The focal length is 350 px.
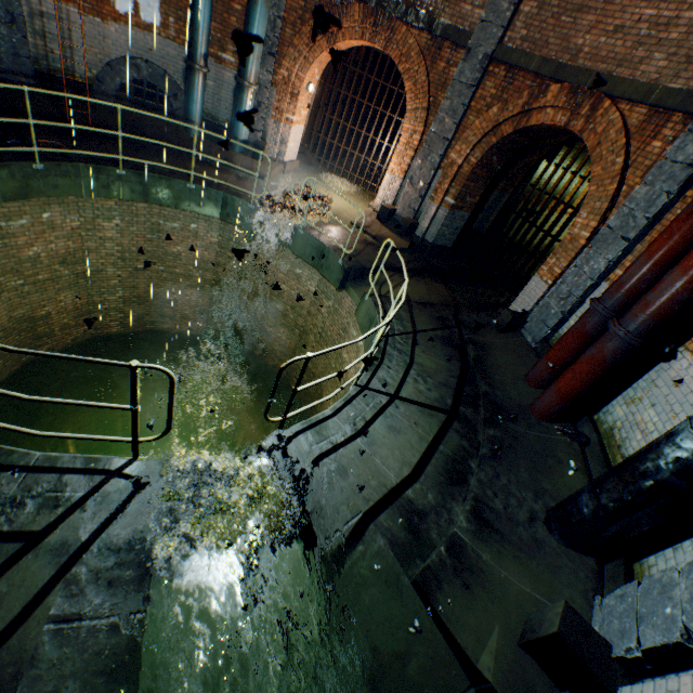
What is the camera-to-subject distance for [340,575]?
10.4 ft

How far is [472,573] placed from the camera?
3.43m

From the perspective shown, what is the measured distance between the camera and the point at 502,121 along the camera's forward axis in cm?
820

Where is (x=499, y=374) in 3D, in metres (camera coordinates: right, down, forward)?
(2.88, 0.52, 6.50)

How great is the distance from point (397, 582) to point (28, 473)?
334cm

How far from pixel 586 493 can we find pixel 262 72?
12.1m

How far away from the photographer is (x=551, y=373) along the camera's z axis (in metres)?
6.02

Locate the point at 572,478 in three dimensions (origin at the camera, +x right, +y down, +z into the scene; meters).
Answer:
(3.03, 1.76, 4.64)

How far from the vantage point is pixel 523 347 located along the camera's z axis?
23.5ft

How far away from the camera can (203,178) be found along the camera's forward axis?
28.9 ft

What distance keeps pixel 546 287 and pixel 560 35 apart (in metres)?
5.22

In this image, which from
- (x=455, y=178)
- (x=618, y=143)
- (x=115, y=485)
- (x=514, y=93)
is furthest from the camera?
(x=455, y=178)

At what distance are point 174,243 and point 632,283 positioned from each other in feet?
33.1

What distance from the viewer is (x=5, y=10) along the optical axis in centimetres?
724

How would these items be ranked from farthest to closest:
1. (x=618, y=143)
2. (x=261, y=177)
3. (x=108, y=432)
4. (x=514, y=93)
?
1. (x=108, y=432)
2. (x=261, y=177)
3. (x=514, y=93)
4. (x=618, y=143)

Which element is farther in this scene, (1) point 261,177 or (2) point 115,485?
(1) point 261,177

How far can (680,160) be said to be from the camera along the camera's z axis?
5246 mm

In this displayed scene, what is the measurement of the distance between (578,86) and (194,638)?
407 inches

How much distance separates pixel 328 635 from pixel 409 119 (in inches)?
440

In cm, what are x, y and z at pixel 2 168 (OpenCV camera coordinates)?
(-608, -315, 613)

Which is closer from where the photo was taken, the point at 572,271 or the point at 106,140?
the point at 572,271

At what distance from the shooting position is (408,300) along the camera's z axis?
26.2ft

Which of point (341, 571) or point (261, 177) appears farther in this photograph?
point (261, 177)
